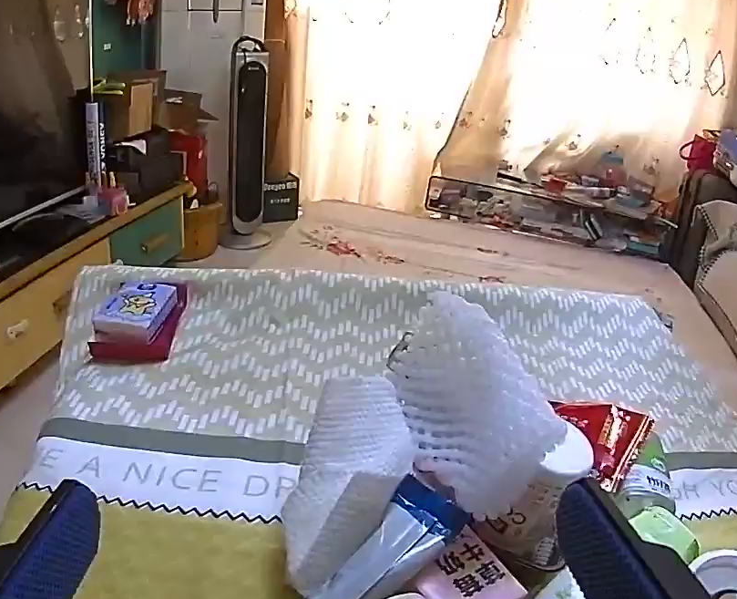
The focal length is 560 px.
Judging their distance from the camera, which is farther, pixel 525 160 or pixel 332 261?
pixel 525 160

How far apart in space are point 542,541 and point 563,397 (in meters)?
0.211

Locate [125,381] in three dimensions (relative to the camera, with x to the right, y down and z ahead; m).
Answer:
(-0.207, 0.069, 0.442)

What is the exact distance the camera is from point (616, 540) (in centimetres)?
8.5

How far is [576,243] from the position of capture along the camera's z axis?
267.3cm

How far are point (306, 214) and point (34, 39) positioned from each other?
161.9cm

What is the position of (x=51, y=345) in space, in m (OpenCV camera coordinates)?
(-0.989, 0.136, 1.549)

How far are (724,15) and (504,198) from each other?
174.5cm

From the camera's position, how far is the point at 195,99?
2.434m

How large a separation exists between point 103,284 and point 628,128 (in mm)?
2992

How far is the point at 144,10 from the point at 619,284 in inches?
97.26

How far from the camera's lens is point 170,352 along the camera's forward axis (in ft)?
1.602

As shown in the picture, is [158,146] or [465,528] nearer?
[465,528]

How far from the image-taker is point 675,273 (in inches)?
96.05

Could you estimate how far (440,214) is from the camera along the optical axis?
2.923 metres

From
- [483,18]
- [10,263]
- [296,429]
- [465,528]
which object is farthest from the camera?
[483,18]

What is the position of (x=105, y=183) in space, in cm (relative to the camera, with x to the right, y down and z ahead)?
(-103.3, -47.4, 201.6)

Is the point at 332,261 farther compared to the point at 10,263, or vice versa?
the point at 332,261

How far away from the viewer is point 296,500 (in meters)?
0.293

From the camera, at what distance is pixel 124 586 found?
266 mm

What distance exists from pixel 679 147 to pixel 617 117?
0.406 meters

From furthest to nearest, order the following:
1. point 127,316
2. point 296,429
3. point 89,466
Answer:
1. point 127,316
2. point 296,429
3. point 89,466

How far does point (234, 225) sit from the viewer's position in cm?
270.4
